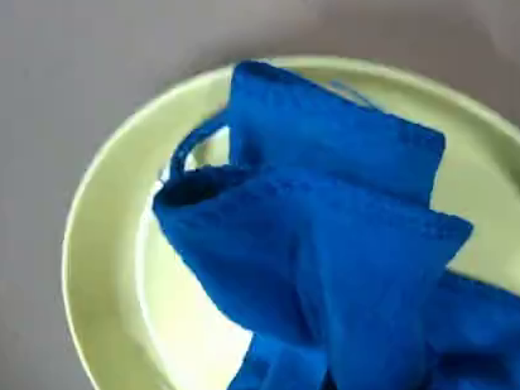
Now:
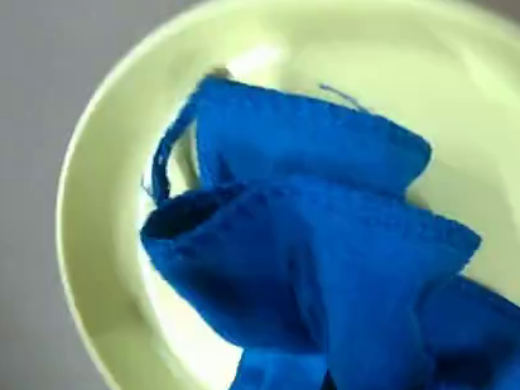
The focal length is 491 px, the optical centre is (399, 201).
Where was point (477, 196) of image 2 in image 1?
hidden
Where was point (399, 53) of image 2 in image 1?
hidden
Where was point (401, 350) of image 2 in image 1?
moved
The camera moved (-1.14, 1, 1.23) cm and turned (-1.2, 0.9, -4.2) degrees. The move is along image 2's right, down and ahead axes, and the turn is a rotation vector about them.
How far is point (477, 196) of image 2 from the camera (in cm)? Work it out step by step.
In image 1: hidden, so can't triangulate
Depth ~ 14.2 cm
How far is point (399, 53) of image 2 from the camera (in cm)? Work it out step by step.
In image 1: hidden, so can't triangulate
Depth ~ 12.9 cm
